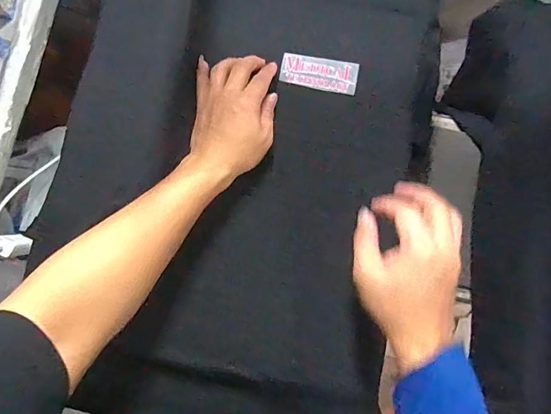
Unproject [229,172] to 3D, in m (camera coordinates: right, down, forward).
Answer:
(-0.050, -0.037, 0.412)

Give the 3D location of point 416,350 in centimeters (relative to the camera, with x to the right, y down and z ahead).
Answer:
(11.0, 11.4, 34.1)

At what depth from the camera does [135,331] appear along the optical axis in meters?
0.41

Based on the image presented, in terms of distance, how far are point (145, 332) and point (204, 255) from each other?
0.10 metres

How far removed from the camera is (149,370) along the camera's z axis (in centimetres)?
41.2

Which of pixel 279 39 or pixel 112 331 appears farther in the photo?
pixel 279 39

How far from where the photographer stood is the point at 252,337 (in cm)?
45.6

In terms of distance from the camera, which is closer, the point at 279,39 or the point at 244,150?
the point at 244,150

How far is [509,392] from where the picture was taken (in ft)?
1.64

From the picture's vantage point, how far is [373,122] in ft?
1.61

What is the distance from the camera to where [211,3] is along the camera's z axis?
1.621 ft

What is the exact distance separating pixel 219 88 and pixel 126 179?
0.536 feet

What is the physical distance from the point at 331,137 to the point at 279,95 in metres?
0.08

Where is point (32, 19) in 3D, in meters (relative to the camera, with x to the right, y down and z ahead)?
(-0.410, -0.315, 0.603)

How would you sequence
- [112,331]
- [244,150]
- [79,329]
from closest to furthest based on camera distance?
1. [79,329]
2. [112,331]
3. [244,150]

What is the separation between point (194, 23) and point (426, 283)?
399mm

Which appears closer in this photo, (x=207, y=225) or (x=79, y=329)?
(x=79, y=329)

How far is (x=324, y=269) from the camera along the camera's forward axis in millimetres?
474

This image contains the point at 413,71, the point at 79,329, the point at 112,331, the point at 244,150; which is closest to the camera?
the point at 79,329

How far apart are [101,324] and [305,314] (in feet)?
0.76

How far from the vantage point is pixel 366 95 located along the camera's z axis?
1.627ft

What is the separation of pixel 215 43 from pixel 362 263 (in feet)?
1.06

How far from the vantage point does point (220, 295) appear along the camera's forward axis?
45.4 cm
